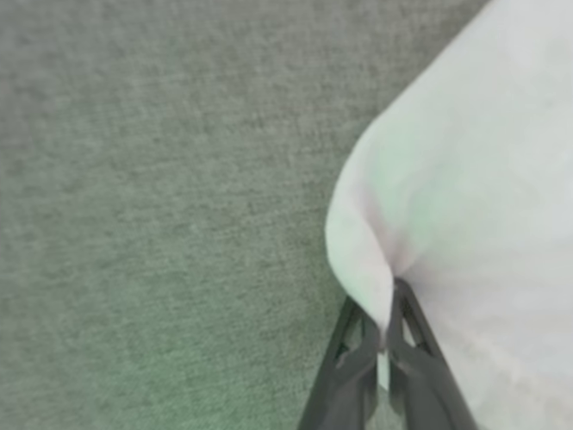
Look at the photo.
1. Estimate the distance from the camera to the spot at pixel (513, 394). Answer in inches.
3.5 in
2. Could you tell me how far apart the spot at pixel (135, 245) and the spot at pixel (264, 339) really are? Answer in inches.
1.3 in
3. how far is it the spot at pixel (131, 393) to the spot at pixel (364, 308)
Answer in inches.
2.2 in
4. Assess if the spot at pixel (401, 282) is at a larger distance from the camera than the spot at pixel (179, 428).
no
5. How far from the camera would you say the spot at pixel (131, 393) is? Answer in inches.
4.1 in
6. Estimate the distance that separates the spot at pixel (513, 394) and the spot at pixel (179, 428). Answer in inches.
3.1 in
